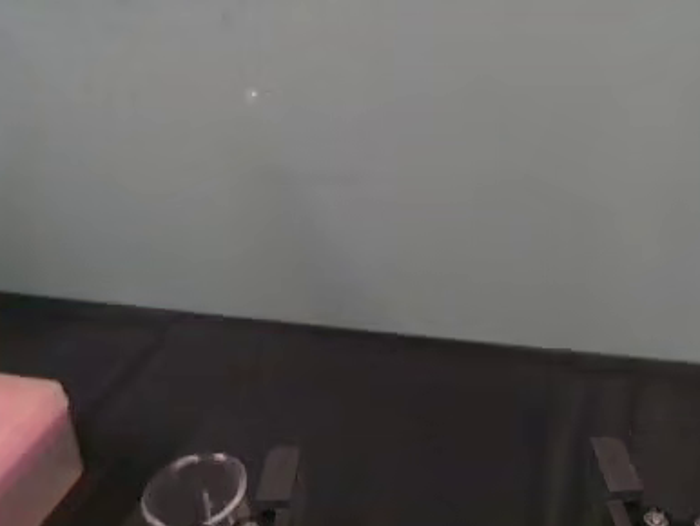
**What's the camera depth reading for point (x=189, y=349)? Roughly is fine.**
451 mm

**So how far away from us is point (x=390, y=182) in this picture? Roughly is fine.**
698 mm

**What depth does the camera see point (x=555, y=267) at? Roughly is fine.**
691 mm

